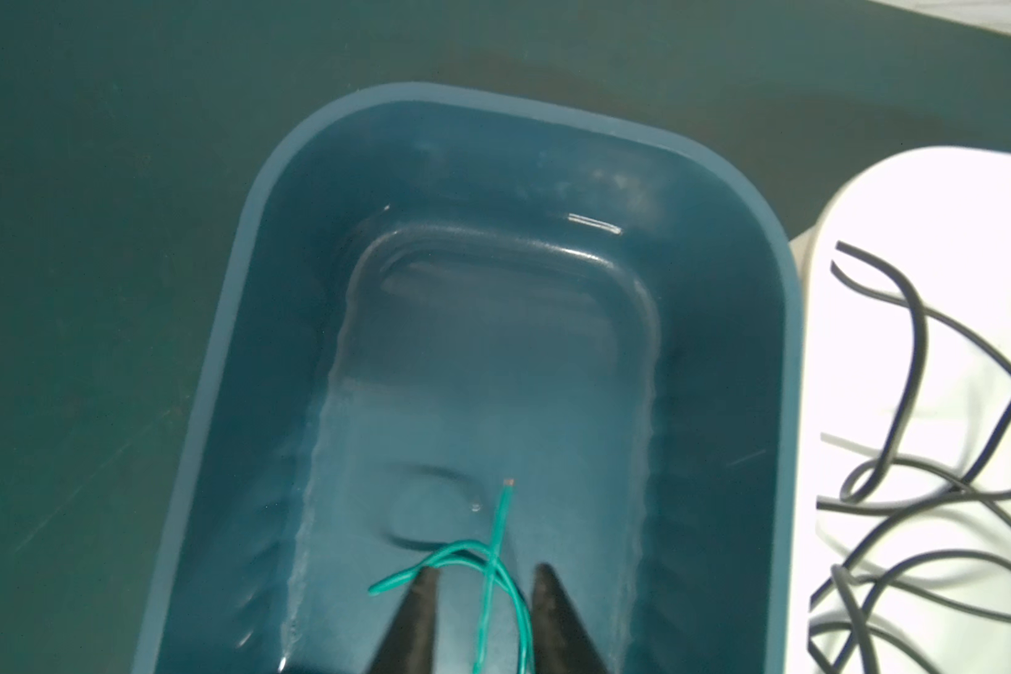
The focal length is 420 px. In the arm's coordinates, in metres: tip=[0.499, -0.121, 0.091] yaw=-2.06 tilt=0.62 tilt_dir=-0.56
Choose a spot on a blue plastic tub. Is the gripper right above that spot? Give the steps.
Blue plastic tub: at (511, 289)
Going straight down, the gripper lands at: (467, 520)
Gap right in the image ≈ 0.020 m
Gap up in the image ≈ 0.091 m
Image right, in the arm's axes = (cos(yaw), sin(yaw)) = (cos(-2.06), sin(-2.06)) = (-0.470, -0.883)
Image up, in the arm's axes = (-sin(yaw), cos(yaw)) = (0.883, -0.470)
Move = gap right · image right + gap up · image up = 0.020 · (-0.470, -0.883) + 0.091 · (0.883, -0.470) = (0.071, -0.060) m
Goal = tip + move = (0.499, -0.121) + (0.071, -0.060) = (0.570, -0.181) m
Length of the move = √(0.071² + (-0.060)²) = 0.093 m
Lined up (within 0.02 m)? 0.093 ≥ 0.02, so no
